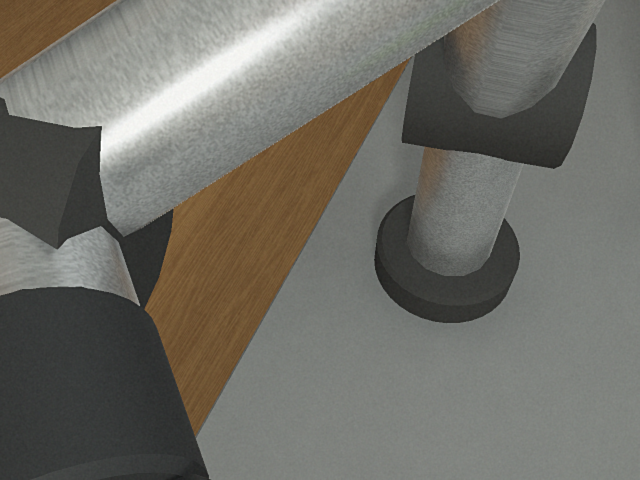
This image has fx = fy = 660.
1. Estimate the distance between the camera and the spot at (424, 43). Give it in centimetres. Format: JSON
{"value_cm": 22.1}
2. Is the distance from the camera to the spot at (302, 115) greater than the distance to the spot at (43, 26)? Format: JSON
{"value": false}
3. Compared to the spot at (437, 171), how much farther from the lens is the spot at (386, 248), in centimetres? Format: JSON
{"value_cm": 9.2}
